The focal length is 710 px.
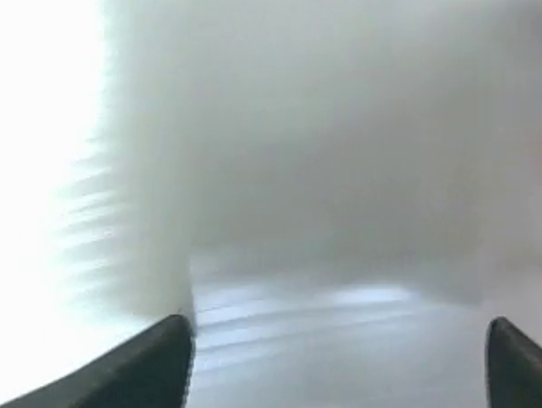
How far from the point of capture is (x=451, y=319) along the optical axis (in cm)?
15.6

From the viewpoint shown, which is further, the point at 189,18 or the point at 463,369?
the point at 463,369

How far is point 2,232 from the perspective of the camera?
15.1 centimetres

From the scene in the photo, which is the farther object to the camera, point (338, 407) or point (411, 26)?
point (338, 407)

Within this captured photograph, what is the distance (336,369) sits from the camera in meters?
0.16

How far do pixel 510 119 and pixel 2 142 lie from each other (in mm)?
99

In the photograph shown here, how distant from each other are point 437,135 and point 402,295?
0.121ft

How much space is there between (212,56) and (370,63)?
0.097ft

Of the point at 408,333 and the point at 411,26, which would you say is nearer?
the point at 411,26

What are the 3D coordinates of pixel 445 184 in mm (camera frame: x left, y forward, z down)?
(-36, 143, -4)

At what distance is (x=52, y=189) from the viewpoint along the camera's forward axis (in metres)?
0.15

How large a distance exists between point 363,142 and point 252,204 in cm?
2.6

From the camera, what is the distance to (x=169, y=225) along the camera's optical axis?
14.9cm

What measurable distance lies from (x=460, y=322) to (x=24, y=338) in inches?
3.82

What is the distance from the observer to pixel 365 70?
0.445ft

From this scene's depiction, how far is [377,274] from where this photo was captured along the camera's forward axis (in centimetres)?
15.2

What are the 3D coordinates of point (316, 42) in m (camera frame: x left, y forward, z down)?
(-0.009, 0.134, -0.030)

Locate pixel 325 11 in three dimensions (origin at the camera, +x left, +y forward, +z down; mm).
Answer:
(-10, 132, -35)

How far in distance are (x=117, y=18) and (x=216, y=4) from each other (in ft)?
0.06

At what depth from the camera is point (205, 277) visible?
0.15 m

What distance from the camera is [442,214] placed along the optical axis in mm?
146
